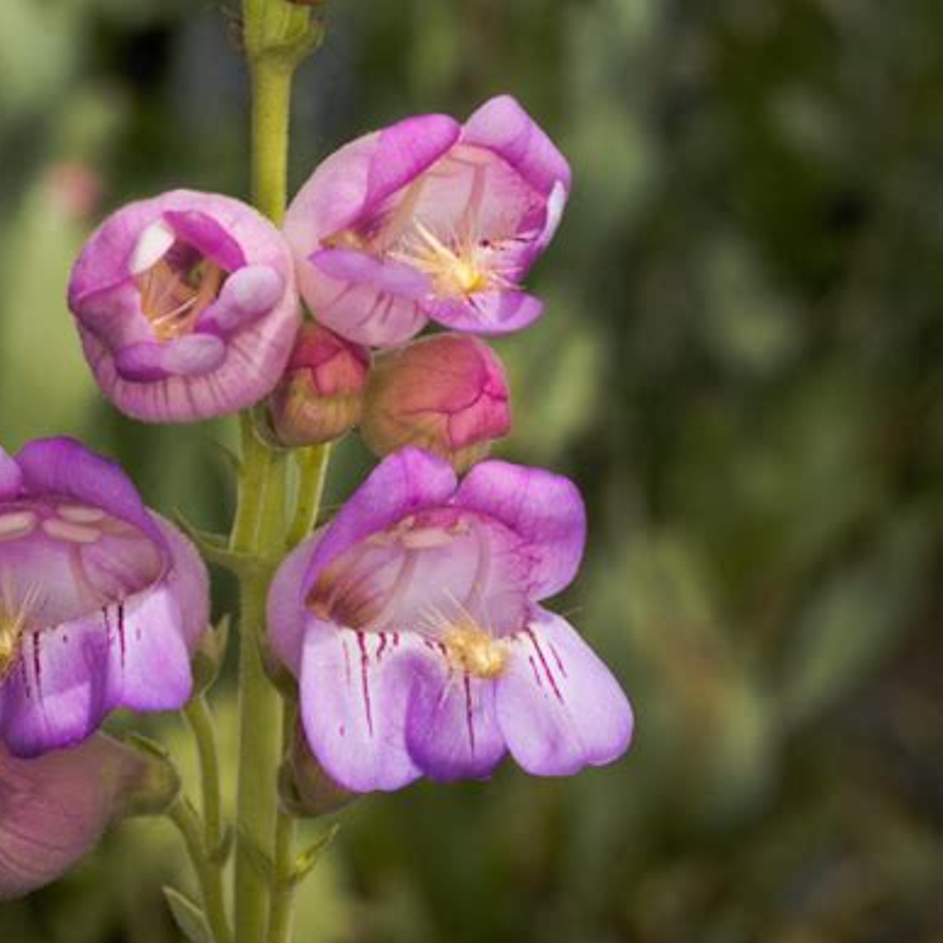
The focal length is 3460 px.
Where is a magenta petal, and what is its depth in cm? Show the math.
Location: (360, 703)
Edges: (351, 630), (370, 791)
Size in pixels = sqrt((370 - 351)^2 + (791 - 630)^2) = 162 px
True size: about 1.3 cm
Distance from the camera = focal length * true size / size in pixels = 3460 * 1.3 / 162 = 27.8 cm
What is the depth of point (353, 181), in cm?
28.0
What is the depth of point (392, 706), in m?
0.271
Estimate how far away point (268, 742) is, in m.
0.287
